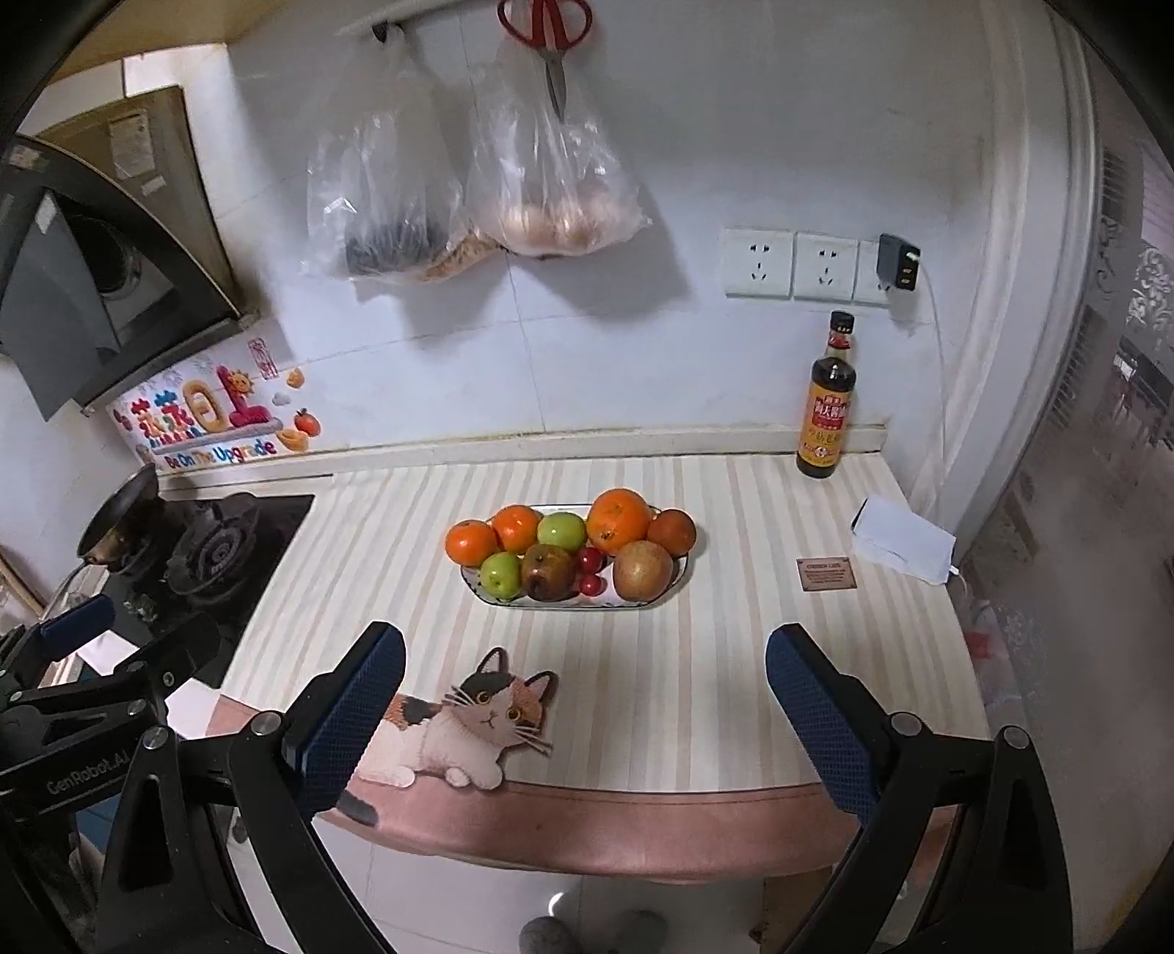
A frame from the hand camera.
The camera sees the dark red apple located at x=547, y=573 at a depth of 479 mm.
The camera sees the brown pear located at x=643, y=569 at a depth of 457 mm.
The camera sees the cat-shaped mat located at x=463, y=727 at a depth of 424 mm.
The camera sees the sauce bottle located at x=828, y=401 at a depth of 523 mm.
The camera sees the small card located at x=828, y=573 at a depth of 497 mm.
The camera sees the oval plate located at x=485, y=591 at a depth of 520 mm.
